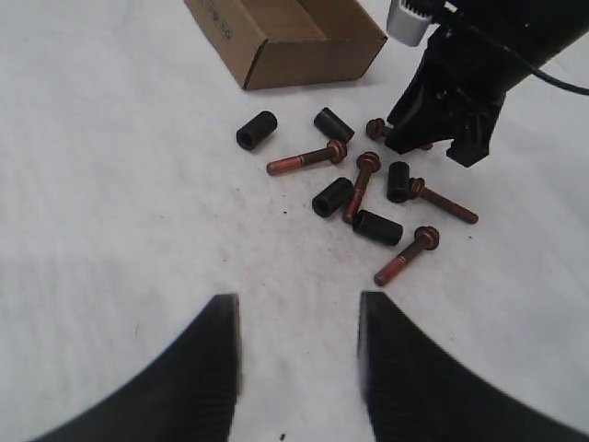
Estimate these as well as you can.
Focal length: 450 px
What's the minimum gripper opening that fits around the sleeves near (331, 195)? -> 0.018m
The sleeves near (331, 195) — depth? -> 0.325m
